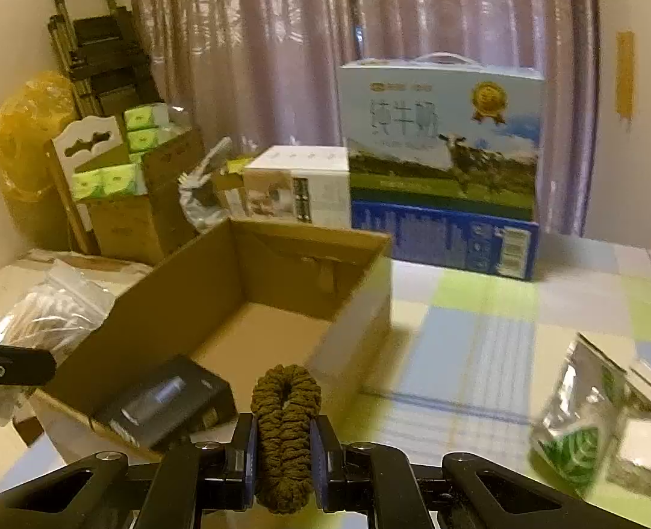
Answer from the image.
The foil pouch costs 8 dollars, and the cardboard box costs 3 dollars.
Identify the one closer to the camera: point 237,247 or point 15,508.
point 15,508

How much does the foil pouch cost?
The foil pouch costs 8 dollars.

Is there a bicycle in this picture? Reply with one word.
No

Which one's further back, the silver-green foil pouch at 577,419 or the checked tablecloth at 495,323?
the checked tablecloth

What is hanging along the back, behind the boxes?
A shiny, pale purple curtain

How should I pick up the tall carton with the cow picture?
Lift it by the handle on top while supporting the bottom with your other hand.

